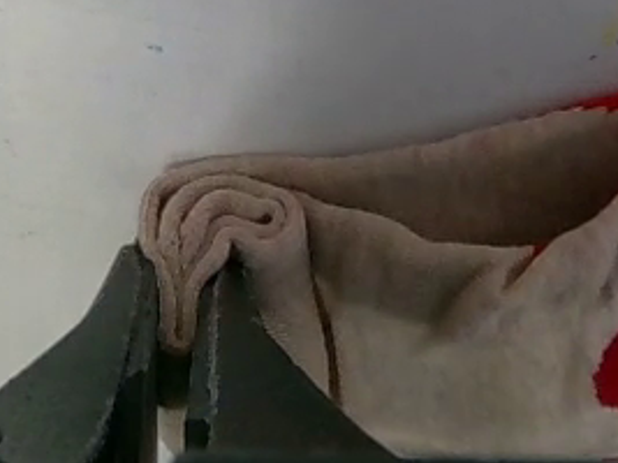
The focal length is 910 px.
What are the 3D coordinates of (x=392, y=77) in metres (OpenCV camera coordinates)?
(0.012, -0.023, 0.134)

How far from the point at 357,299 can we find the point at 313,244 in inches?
0.49

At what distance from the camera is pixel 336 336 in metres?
0.157

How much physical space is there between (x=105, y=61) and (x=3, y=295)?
0.061 m

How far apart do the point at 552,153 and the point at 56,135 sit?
78 millimetres

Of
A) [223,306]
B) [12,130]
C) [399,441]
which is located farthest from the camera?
[399,441]

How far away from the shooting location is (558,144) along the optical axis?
14.2 centimetres

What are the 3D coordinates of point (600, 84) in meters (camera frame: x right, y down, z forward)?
(0.043, -0.022, 0.136)

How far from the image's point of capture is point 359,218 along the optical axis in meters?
0.147

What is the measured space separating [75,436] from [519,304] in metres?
0.090

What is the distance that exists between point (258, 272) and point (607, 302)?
0.179 ft

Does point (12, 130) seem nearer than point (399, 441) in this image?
Yes

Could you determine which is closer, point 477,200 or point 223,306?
point 223,306

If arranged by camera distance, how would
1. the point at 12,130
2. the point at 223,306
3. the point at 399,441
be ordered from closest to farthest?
the point at 223,306, the point at 12,130, the point at 399,441

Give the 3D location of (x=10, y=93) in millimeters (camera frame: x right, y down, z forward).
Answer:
(-46, -21, 135)

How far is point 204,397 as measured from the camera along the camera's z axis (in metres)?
0.090

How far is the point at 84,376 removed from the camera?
91 mm

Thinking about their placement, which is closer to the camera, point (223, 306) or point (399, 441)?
point (223, 306)

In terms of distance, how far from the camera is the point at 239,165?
0.475ft

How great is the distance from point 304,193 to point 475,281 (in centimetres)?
3.1

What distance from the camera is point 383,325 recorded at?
0.156m

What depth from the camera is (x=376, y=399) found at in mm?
161

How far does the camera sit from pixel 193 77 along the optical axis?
0.438 feet
